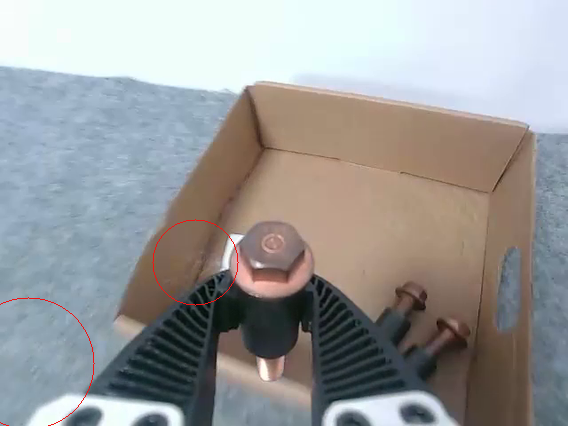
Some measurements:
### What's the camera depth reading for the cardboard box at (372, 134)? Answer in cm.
30

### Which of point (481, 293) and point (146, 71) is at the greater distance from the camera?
point (146, 71)

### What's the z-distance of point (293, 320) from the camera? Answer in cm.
12

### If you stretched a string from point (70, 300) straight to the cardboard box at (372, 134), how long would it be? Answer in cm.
25

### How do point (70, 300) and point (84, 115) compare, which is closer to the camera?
point (70, 300)

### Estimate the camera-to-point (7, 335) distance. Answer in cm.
27

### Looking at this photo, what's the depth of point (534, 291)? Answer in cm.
26

